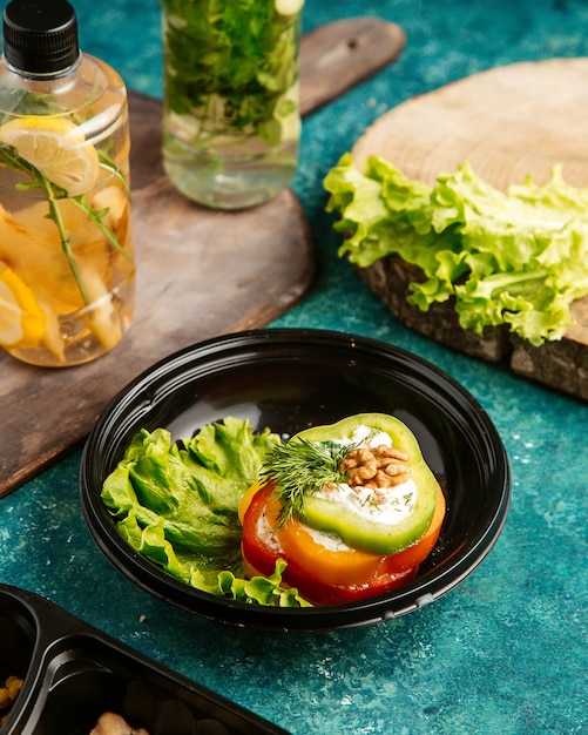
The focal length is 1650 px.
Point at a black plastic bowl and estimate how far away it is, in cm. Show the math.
Pixel: (291, 406)
Endpoints: (94, 427), (509, 473)
Apparent size = sqrt((509 - 94)**2 + (473 - 427)**2) = 418 px
Actual size ~ 19.8 cm
Distance = focal length * actual size / apparent size = 1650 * 19.8 / 418 = 78.2 cm
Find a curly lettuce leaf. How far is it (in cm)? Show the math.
Pixel: (195, 506)
Endpoints: (143, 429), (256, 602)
Apparent size = sqrt((256 - 143)**2 + (602 - 429)**2) = 207 px
Actual size ~ 9.2 cm
Distance = focal length * actual size / apparent size = 1650 * 9.2 / 207 = 73.3 cm
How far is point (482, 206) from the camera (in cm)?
86.2
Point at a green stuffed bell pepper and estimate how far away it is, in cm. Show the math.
Pixel: (358, 483)
Endpoints: (270, 457), (434, 506)
Apparent size = sqrt((434 - 270)**2 + (506 - 457)**2) = 171 px
Actual size ~ 7.2 cm
Distance = focal length * actual size / apparent size = 1650 * 7.2 / 171 = 69.5 cm
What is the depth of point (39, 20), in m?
0.74
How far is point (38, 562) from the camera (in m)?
0.75
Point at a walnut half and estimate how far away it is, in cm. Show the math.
Pixel: (377, 467)
Endpoints: (339, 469), (409, 465)
Apparent size = sqrt((409 - 339)**2 + (469 - 465)**2) = 70 px
Actual size ~ 2.9 cm
Distance = focal length * actual size / apparent size = 1650 * 2.9 / 70 = 68.4 cm
